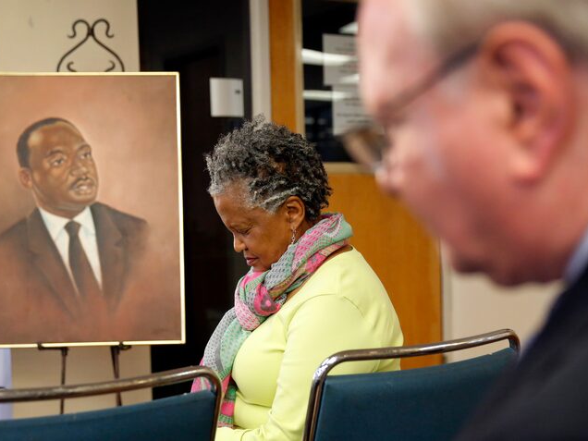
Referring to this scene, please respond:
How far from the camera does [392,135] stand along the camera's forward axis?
502 millimetres

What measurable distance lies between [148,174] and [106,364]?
84 centimetres

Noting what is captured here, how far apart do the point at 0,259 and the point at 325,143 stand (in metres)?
1.55

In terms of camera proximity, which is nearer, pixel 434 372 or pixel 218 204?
pixel 434 372

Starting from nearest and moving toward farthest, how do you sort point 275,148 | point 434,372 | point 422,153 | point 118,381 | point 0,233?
point 422,153
point 118,381
point 434,372
point 275,148
point 0,233

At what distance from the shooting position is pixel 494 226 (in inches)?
18.2

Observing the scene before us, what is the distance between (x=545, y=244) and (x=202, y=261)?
10.3 ft

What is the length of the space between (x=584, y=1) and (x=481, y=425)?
219 mm

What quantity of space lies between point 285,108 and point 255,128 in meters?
1.67

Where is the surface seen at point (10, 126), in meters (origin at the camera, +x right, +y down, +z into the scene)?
(-1.02, -0.34, 3.01)

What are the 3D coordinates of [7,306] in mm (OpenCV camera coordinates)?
(-1019, 306, 2969)

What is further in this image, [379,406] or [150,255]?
[150,255]

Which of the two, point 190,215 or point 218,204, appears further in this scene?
point 190,215

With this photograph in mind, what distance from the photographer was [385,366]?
1786mm

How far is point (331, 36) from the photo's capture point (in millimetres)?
3852

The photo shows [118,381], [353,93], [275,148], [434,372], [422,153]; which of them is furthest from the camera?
[353,93]

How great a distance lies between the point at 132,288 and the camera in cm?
305

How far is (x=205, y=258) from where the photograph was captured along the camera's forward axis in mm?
3560

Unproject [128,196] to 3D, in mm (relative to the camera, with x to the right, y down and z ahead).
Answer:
(-608, -89, 3078)

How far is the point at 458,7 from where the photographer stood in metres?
0.43

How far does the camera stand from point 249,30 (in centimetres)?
368

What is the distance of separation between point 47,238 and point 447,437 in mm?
1976

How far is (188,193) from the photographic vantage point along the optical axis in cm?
352
